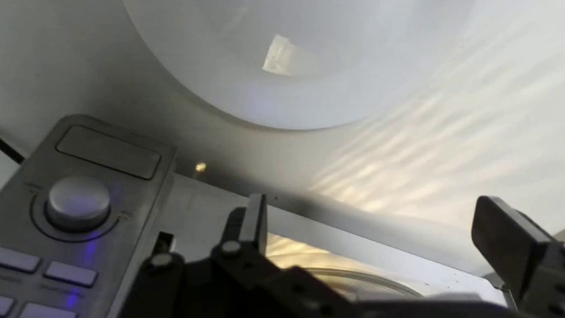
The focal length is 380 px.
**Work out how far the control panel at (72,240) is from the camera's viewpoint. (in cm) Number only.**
20.7

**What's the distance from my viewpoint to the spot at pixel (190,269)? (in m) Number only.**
0.115

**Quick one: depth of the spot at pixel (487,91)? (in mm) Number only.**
256

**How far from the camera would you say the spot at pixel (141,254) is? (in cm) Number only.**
23.5

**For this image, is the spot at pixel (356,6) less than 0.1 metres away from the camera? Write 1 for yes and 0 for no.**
0

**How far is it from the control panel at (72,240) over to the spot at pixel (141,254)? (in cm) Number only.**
4.1

